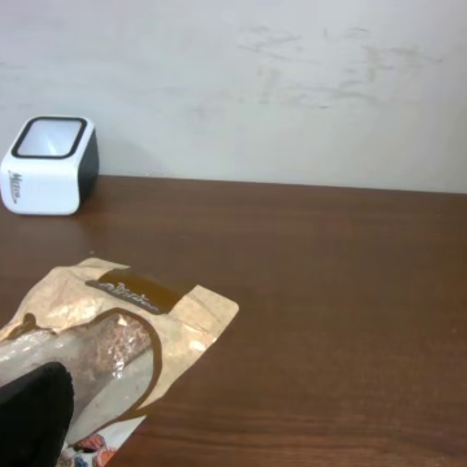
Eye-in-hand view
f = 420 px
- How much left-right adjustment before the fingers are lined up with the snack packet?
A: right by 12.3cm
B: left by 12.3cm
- B
